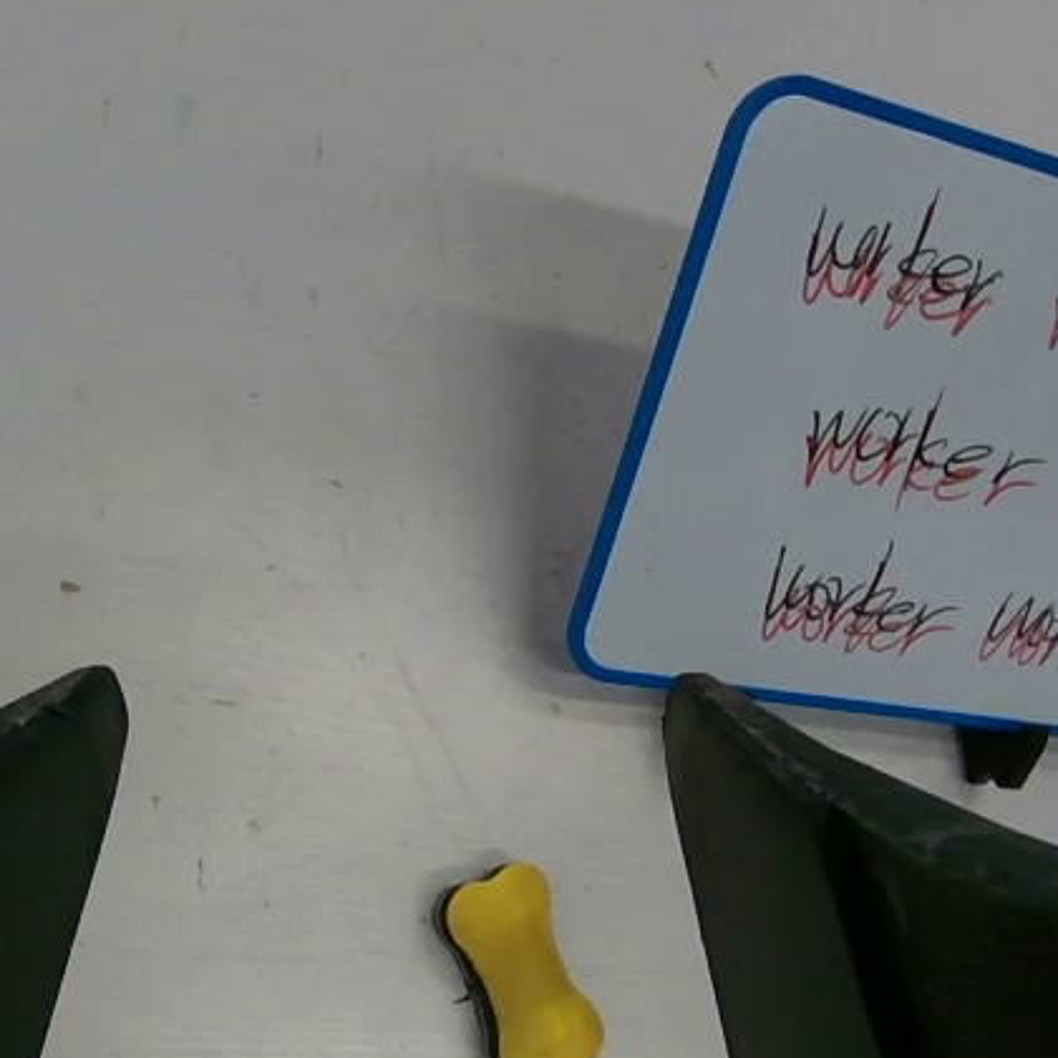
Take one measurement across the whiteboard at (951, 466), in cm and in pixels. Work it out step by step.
Physical size: about 20.7 cm
Opposite edges: (875, 711), (1048, 158)
Size in pixels = sqrt((1048 - 875)^2 + (711 - 158)^2) = 579 px
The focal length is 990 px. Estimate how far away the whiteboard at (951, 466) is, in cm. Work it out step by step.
Depth = focal length * physical size / size in pixels = 990 * 20.7 / 579 = 35.4 cm
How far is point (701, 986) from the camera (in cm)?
37.6
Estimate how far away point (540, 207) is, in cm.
44.5
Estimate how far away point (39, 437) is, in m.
0.354
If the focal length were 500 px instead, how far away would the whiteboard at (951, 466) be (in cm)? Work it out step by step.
Depth = focal length * physical size / size in pixels = 500 * 20.7 / 579 = 17.9 cm
